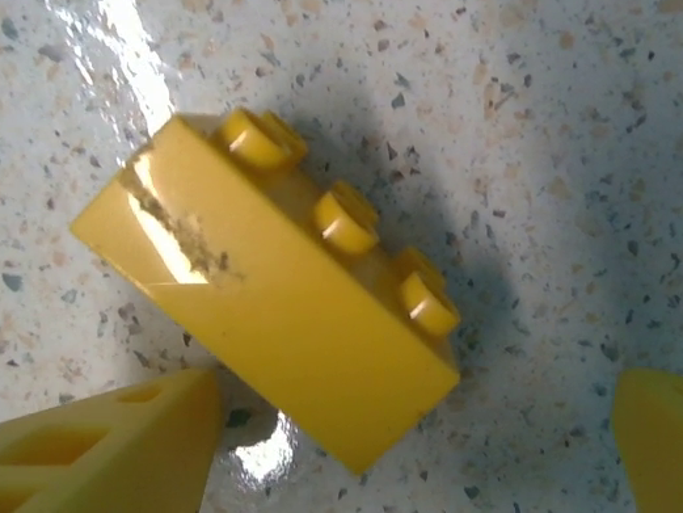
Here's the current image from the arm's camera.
**Where does the yellow lego brick at (x=274, y=289) sit laterally compared with the fingertips? Report lengths in inches.**
left by 0.7

